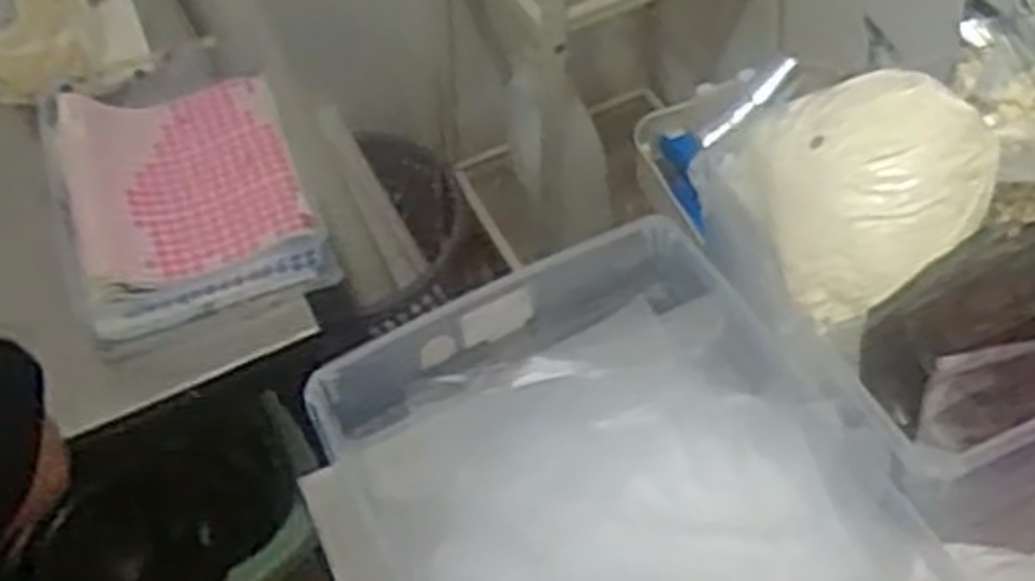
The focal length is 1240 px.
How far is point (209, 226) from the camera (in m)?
0.961
